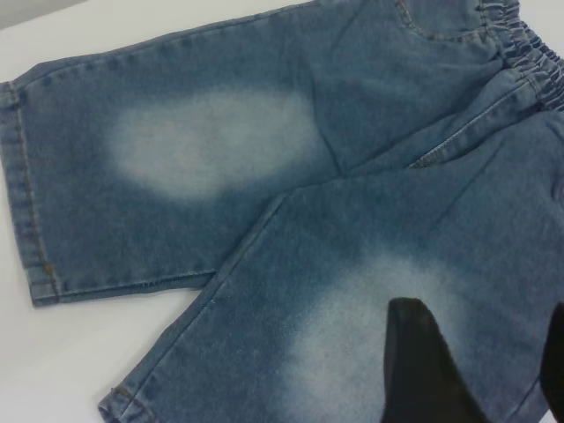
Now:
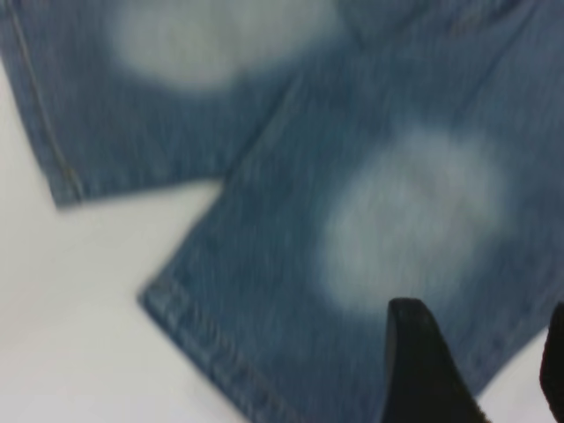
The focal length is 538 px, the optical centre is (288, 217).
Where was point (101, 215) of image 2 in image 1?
[76, 315]
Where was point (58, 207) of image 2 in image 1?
[34, 305]
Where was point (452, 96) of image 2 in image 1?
[418, 226]
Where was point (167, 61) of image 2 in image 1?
[158, 169]
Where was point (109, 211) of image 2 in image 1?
[84, 312]
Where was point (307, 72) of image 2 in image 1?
[288, 191]
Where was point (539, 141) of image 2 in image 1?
[495, 275]
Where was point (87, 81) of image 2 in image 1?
[79, 183]
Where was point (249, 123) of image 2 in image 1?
[229, 235]
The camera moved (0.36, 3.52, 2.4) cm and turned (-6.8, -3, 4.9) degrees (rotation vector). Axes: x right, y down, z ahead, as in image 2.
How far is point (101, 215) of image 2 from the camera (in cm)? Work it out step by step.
Match in image 1: (76, 315)
Lens distortion: small
With the camera's turn undone = (76, 315) rotated by (6.8, 3, -4.9) degrees = (117, 265)
Shift in y = 265 − 215 = 50 px
Pixels from centre = 265 − 217 = 48 px
Depth = (focal length × move down − pixels from centre × move ahead) / shift = (538 × 3.52 − 48 × 2.4) / 50 = (1893.76 − 115.2) / 50 = 1778.56 / 50 = 35.6 cm
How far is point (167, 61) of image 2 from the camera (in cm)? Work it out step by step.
Match in image 1: (158, 169)
Lens distortion: small
With the camera's turn undone = (158, 169) rotated by (6.8, 3, -4.9) degrees = (179, 115)
Shift in y = 115 − 61 = 54 px
Pixels from centre = 115 − 217 = -102 px
Depth = (focal length × move down − pixels from centre × move ahead) / shift = (538 × 3.52 − (-102) × 2.4) / 54 = (1893.76 − (-244.8)) / 54 = 2138.56 / 54 = 39.6 cm
